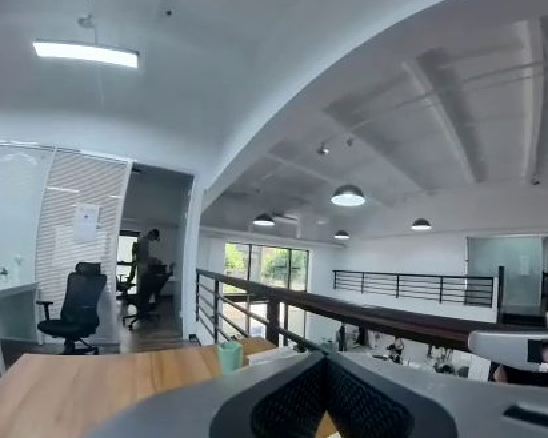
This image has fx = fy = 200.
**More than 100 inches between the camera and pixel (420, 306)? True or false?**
true

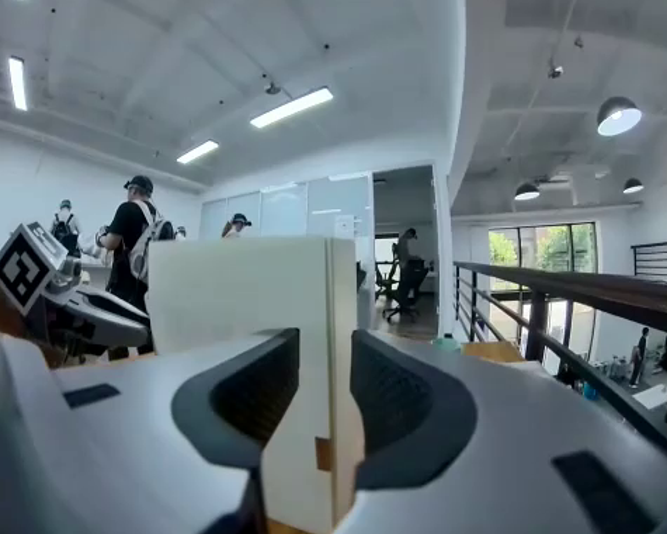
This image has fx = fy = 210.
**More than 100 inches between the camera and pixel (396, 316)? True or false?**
true

